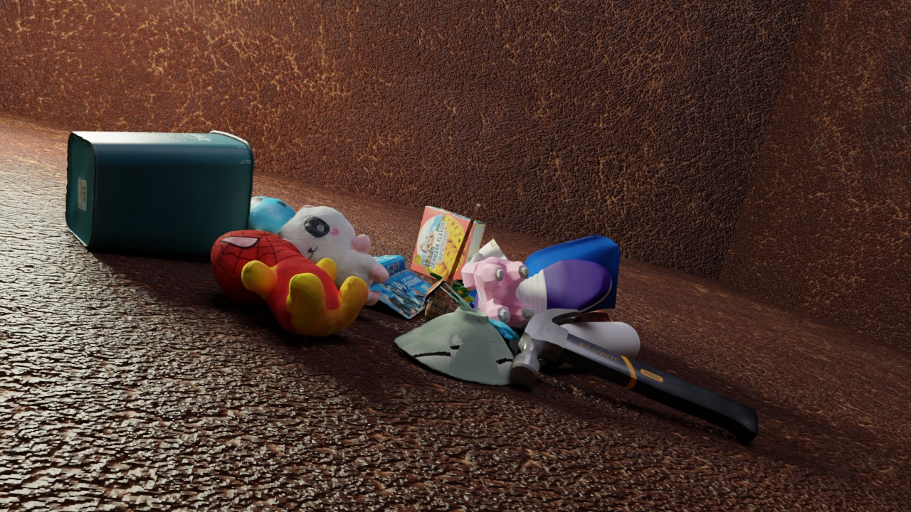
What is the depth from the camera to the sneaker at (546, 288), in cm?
102.3
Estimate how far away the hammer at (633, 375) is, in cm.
82.7
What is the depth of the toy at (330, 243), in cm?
93.7
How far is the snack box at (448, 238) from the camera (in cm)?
137.5
